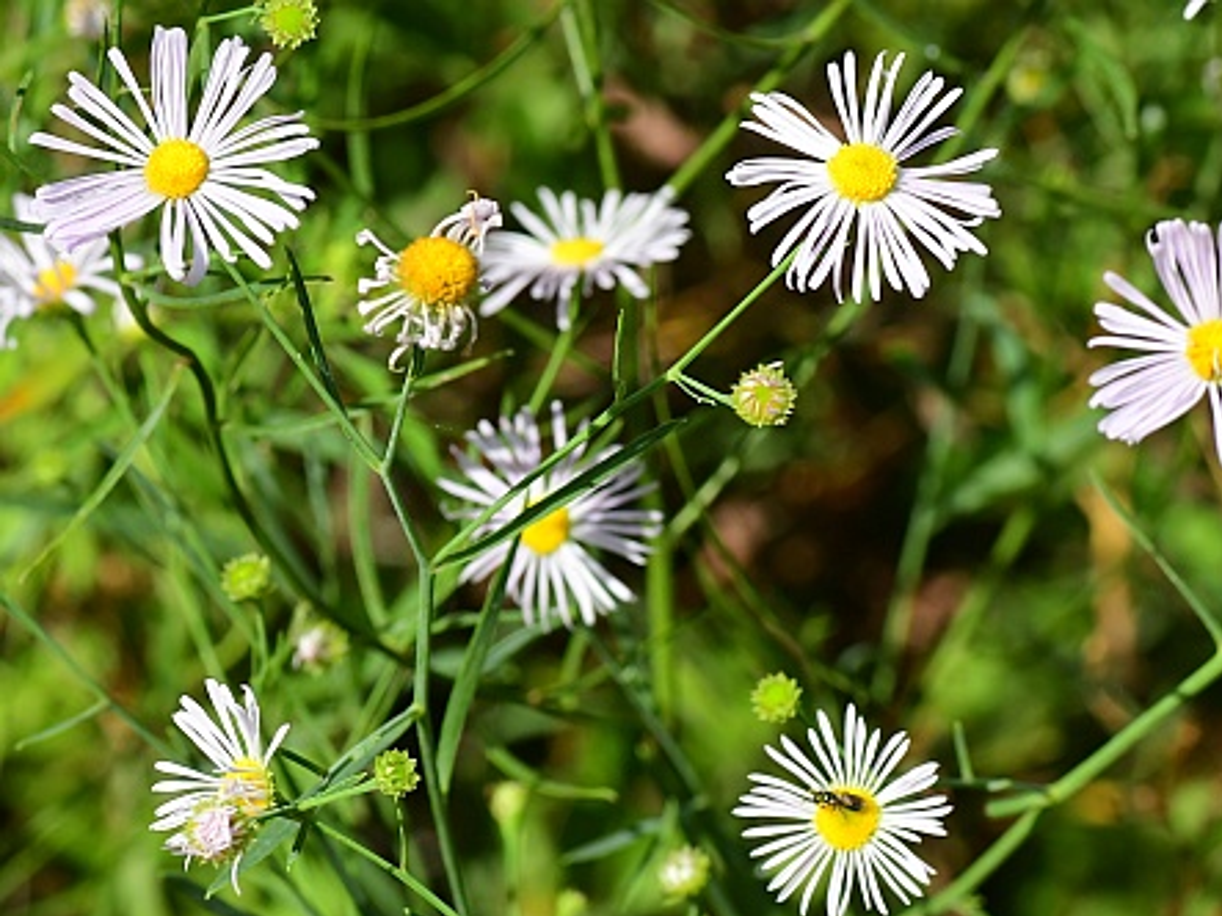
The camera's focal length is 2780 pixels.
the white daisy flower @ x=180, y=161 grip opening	1 inch.
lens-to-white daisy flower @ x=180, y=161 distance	9 inches.
